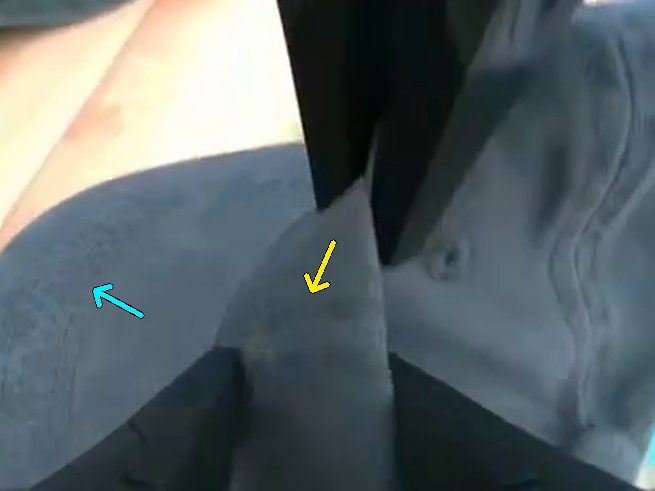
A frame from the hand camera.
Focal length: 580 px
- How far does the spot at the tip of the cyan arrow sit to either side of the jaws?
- left 4.4 centimeters
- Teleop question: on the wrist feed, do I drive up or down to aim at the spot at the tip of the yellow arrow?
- up
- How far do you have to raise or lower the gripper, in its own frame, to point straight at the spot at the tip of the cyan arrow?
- up 0.9 centimeters
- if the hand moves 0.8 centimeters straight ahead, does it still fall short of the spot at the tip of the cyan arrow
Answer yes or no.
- yes
